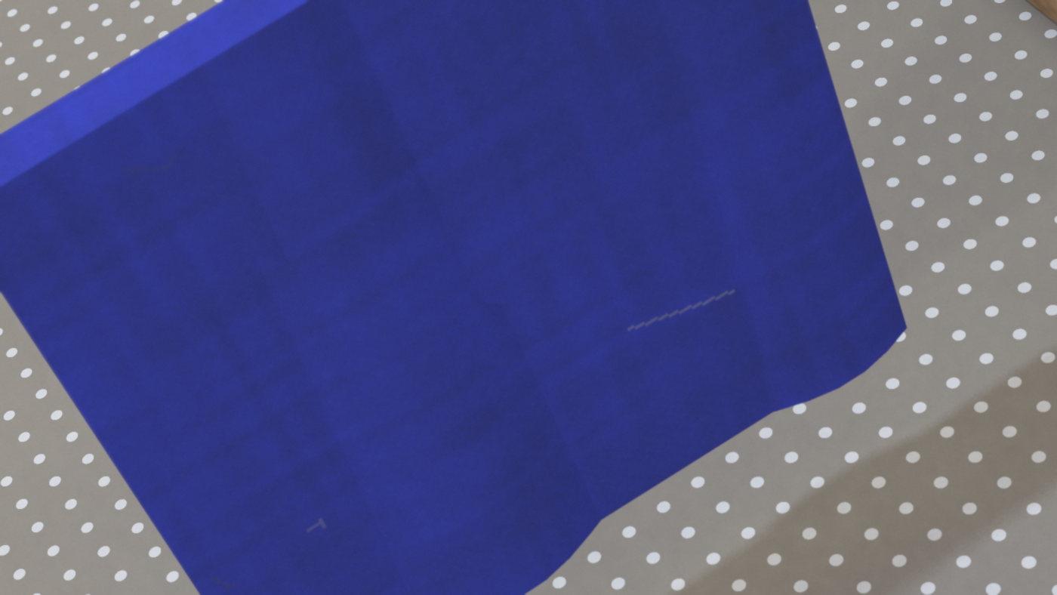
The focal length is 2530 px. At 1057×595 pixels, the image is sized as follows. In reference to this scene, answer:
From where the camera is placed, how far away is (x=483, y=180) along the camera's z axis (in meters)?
0.41

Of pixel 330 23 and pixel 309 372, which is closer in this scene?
pixel 330 23

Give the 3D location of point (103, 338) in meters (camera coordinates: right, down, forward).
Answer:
(-0.065, 0.006, 0.389)

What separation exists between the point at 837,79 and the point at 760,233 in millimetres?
137

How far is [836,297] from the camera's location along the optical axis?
0.46 metres

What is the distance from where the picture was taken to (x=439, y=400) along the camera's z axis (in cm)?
42.6

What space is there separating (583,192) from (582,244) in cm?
1.0

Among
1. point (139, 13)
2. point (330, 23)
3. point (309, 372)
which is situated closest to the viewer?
point (330, 23)

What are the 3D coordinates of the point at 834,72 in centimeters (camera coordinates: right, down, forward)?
(6.9, -5.1, 57.2)

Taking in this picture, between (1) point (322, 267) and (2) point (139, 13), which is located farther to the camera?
(2) point (139, 13)

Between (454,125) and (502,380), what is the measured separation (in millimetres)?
53

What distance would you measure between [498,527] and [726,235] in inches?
2.57

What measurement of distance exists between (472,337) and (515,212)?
0.077 feet

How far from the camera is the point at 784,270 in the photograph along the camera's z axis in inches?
17.65

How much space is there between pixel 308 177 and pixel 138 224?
2.7cm

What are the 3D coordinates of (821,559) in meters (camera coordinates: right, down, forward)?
(0.056, 0.050, 0.487)

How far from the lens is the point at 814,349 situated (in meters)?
0.46

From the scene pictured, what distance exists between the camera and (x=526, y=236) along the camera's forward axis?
418 mm

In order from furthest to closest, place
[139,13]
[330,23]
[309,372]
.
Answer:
1. [139,13]
2. [309,372]
3. [330,23]

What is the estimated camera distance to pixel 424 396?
42.3 centimetres

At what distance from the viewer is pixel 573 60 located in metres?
0.40

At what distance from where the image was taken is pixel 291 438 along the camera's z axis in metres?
0.42

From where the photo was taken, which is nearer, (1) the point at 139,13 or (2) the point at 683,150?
(2) the point at 683,150
